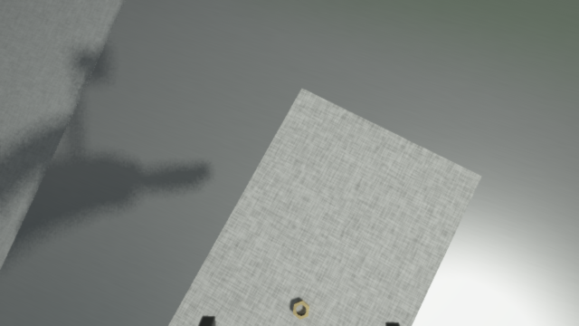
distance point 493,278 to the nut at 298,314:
0.246m
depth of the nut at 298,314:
0.444m
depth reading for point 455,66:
0.497m
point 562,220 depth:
0.452m
